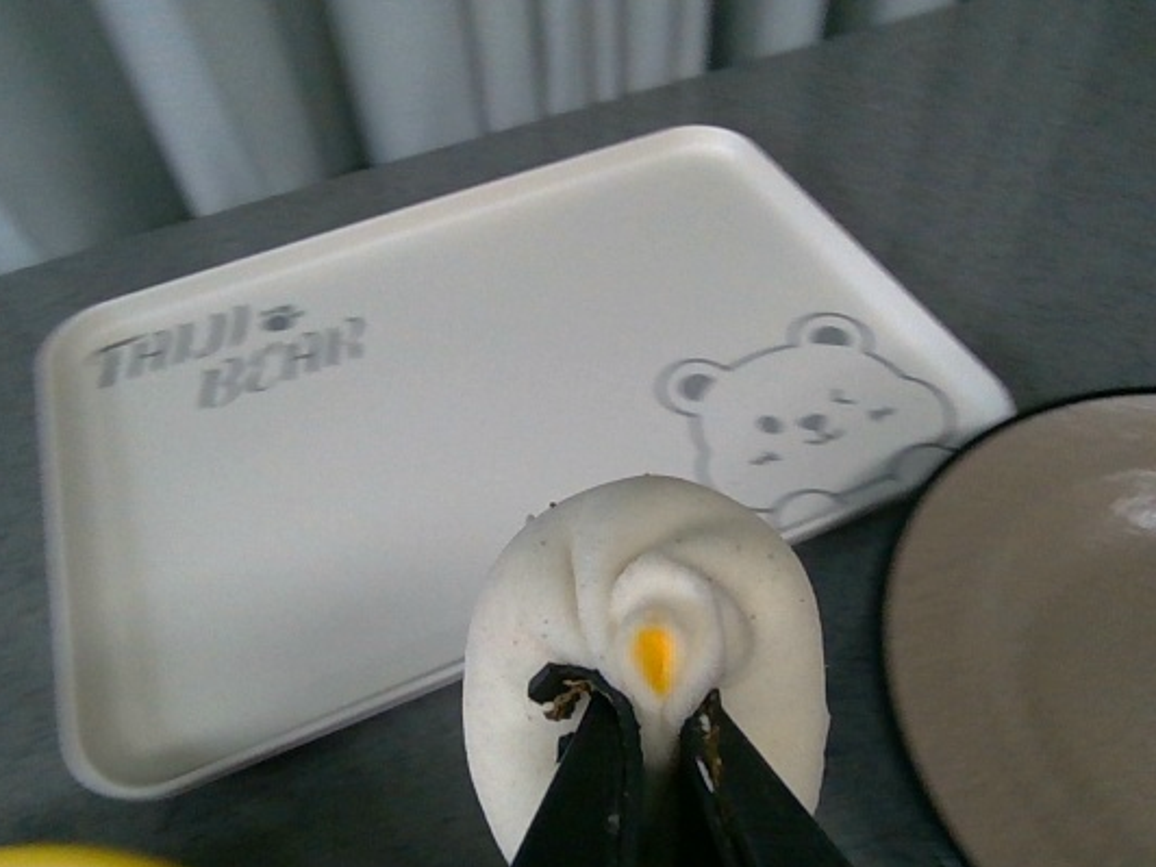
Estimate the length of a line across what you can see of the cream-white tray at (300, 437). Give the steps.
Actual size ≈ 38.6 cm
Edges: (51, 582), (869, 259)
Size in pixels = sqrt((869 - 51)^2 + (582 - 259)^2) = 879 px
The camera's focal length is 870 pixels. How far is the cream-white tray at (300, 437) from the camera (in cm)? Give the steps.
Distance = focal length * actual size / size in pixels = 870 * 38.6 / 879 = 38.2 cm
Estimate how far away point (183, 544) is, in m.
0.354
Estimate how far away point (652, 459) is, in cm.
37.0
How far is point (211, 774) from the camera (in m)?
0.286
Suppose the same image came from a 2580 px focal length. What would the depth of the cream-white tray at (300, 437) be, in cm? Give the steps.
Distance = focal length * actual size / size in pixels = 2580 * 38.6 / 879 = 113.3 cm
